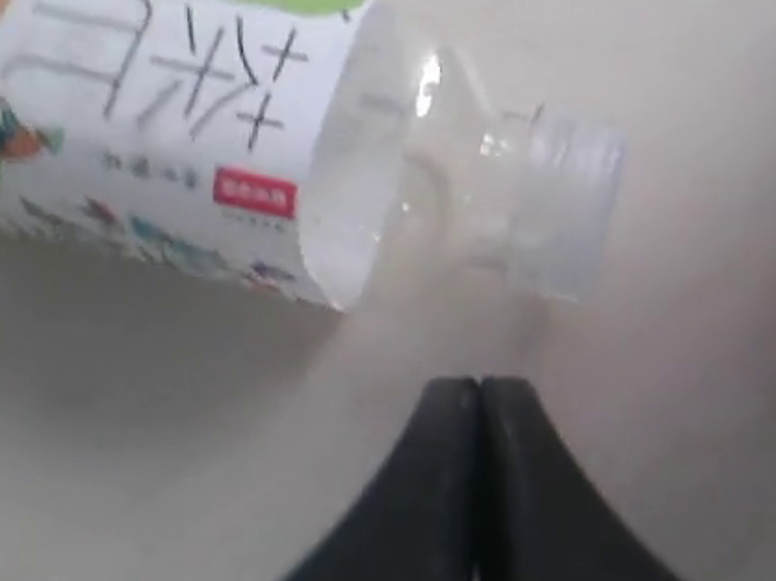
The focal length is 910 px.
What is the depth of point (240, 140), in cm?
17.7
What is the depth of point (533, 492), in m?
0.087
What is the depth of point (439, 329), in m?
0.229
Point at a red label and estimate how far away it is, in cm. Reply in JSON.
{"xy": [244, 190], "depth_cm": 17.8}
